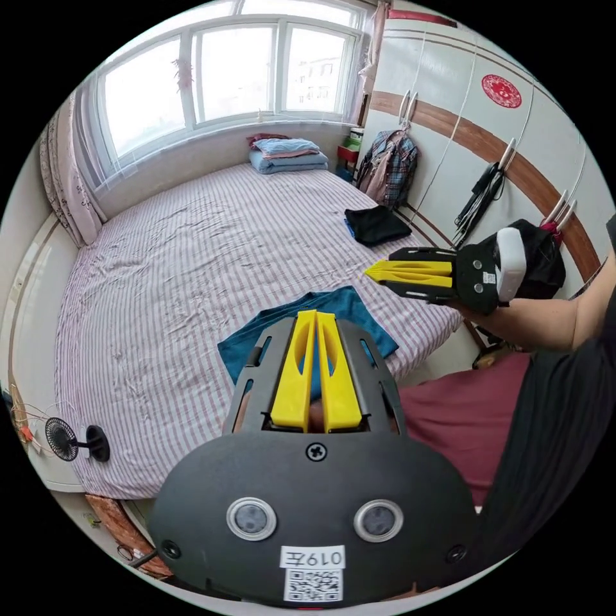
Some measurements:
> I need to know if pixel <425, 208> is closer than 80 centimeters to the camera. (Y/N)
N.
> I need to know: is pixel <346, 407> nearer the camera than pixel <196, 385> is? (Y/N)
Y.
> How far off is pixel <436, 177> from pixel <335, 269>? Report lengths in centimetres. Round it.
145
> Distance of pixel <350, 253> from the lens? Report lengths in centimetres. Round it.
90
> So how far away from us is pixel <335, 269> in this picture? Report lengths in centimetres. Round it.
84
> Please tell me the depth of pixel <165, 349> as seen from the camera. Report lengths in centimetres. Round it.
59
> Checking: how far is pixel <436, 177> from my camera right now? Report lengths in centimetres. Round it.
111
